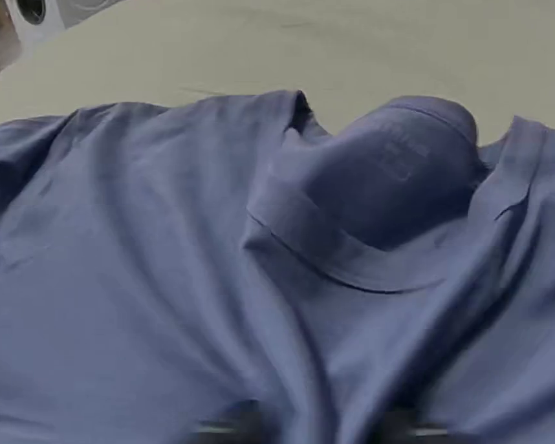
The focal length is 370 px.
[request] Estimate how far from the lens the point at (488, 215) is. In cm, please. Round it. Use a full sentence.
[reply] Looking through the camera, the point at (488, 215) is about 15 centimetres away.
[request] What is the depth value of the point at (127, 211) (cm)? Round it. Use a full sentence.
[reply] The point at (127, 211) has a depth from the camera of 21 centimetres.
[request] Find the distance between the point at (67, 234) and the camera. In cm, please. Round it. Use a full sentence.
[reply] The point at (67, 234) sits 20 centimetres from the camera.
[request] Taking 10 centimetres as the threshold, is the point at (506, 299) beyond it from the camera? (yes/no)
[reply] yes
